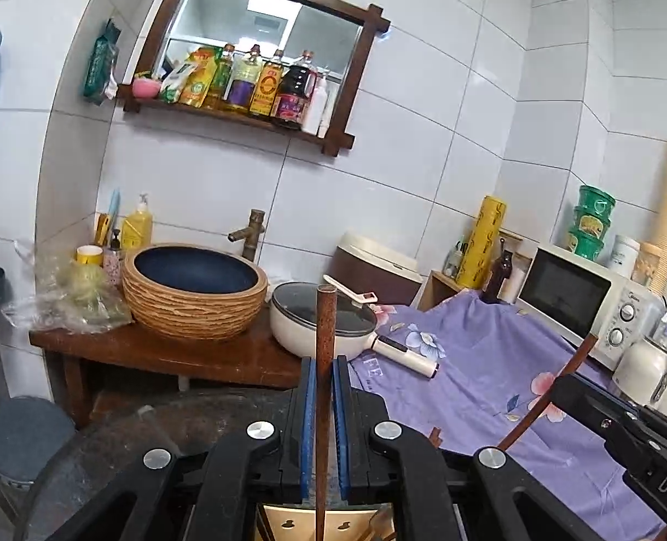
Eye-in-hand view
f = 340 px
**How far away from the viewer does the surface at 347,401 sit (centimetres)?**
9.0 cm

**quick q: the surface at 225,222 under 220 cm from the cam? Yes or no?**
yes

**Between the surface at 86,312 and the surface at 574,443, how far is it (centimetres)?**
121.4 cm

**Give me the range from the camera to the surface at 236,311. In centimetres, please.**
73.4 cm

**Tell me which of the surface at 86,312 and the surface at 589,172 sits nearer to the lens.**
the surface at 86,312

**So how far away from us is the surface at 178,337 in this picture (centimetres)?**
69.6 cm

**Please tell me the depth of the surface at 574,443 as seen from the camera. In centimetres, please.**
58.3 cm

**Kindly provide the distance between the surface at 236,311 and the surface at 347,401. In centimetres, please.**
68.5 cm

